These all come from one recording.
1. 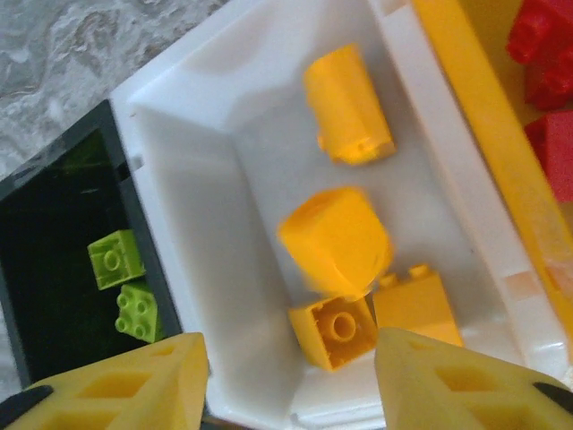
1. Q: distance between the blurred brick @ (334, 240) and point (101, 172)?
about 14.2 centimeters
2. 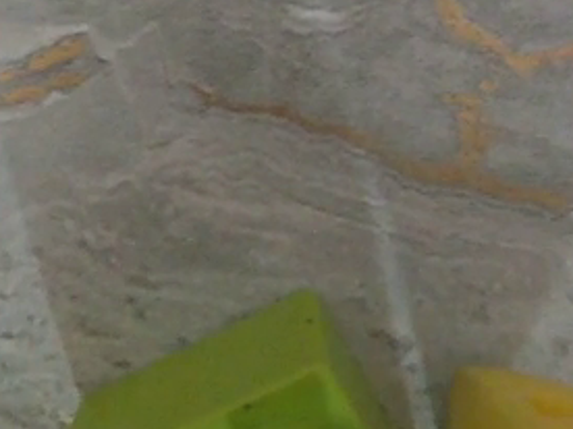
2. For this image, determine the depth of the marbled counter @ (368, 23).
about 8.7 centimeters
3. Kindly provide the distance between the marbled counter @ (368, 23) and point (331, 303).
about 3.2 centimeters
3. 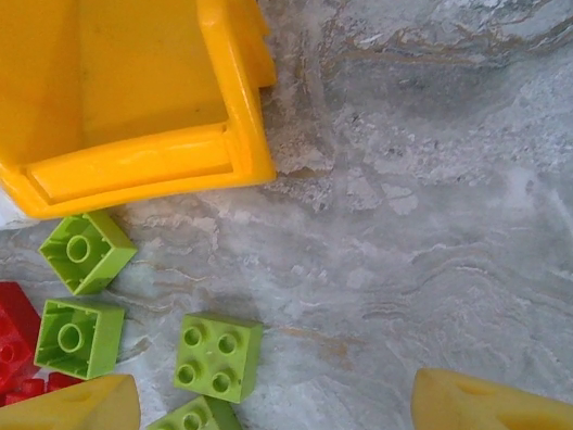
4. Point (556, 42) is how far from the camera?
about 18.0 centimeters
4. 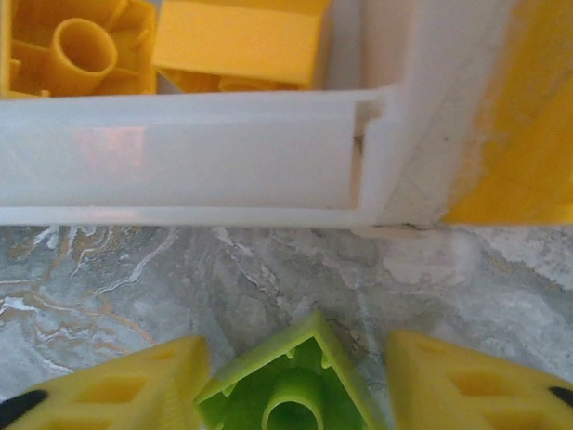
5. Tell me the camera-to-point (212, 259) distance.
about 10.2 centimeters
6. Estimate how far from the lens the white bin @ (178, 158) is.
about 6.2 centimeters
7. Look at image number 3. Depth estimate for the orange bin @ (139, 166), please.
about 17.7 centimeters
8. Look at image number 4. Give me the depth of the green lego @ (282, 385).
about 8.1 centimeters
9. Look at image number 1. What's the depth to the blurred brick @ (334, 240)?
about 14.7 centimeters
